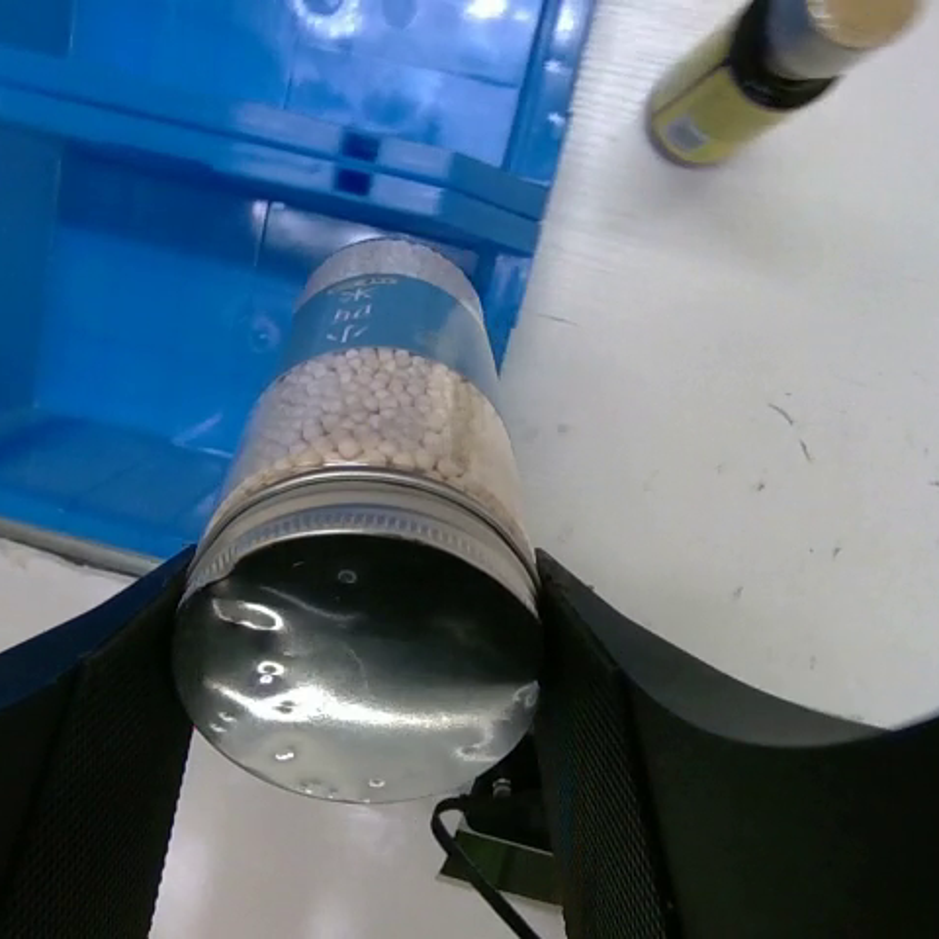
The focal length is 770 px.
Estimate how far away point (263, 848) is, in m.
0.449
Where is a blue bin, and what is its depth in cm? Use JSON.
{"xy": [77, 274], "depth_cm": 37.2}
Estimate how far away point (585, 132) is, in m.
0.336
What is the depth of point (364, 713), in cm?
11.5
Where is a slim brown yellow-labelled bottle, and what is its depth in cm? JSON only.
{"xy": [781, 53], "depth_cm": 21.2}
